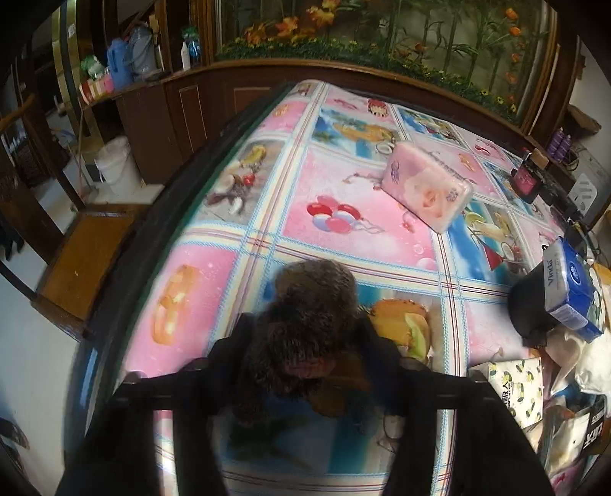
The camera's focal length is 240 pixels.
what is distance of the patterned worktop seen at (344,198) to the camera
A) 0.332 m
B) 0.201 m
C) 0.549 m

B) 0.201 m

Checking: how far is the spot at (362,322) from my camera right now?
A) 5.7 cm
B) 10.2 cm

B) 10.2 cm

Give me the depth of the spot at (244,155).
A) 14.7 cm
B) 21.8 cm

B) 21.8 cm

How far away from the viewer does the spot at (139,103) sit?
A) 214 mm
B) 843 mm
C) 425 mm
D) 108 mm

B) 843 mm

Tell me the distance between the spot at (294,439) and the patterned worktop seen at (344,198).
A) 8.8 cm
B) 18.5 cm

B) 18.5 cm

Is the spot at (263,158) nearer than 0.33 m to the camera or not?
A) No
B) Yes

B) Yes

